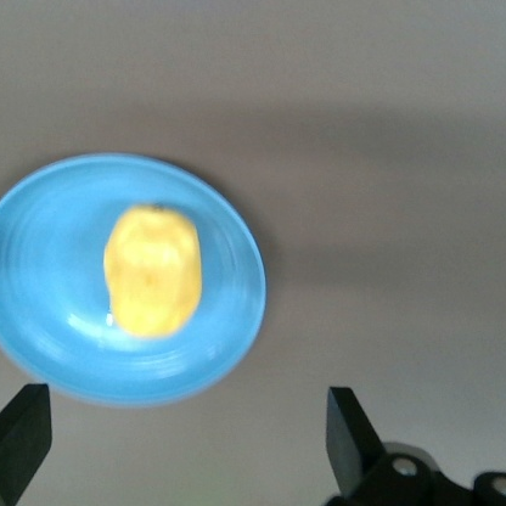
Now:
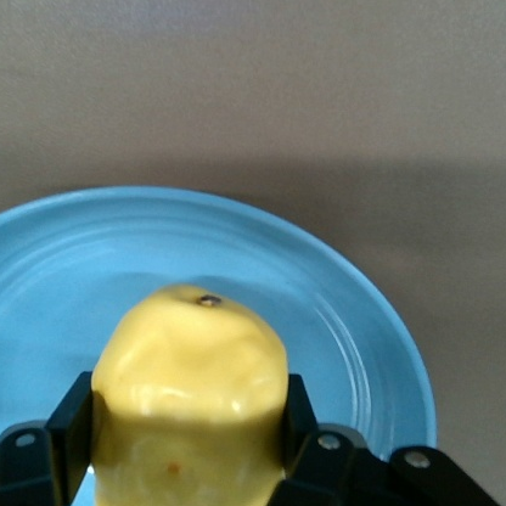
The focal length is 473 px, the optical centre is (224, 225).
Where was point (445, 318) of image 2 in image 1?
[278, 221]
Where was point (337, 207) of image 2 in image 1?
[218, 163]
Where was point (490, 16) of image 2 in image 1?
[290, 67]
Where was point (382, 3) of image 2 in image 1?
[235, 60]
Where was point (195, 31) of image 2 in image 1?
[140, 73]
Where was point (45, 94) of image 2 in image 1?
[64, 104]
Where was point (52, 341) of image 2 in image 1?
[70, 233]
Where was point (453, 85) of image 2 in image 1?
[273, 101]
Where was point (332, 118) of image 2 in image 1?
[212, 117]
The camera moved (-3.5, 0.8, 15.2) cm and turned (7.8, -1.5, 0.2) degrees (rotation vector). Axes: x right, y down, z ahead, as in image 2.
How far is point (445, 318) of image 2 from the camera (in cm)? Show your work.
In image 1: (278, 221)
Lens distortion: small
Without the rotation = (278, 221) rotated by (-7.8, 1.5, -0.2) degrees = (291, 286)
Disparity in x = 291 - 445 = -154 px
Pixels from centre = 291 - 224 = 67 px
Depth = (focal length * move right - pixels from centre * move ahead) / disparity = (473 * (-3.5) - 67 * 15.2) / (-154) = (-1655.5 - 1018.4) / (-154) = -2673.9 / (-154) = 17.4 cm
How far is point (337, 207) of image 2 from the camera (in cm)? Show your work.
In image 1: (218, 163)
Lens distortion: small
Without the rotation = (218, 163) rotated by (-7.8, 1.5, -0.2) degrees = (230, 228)
Disparity in x = 230 - 337 = -107 px
Pixels from centre = 230 - 224 = 6 px
Depth = (focal length * move right - pixels from centre * move ahead) / disparity = (473 * (-3.5) - 6 * 15.2) / (-107) = (-1655.5 - 91.2) / (-107) = -1746.7 / (-107) = 16.3 cm
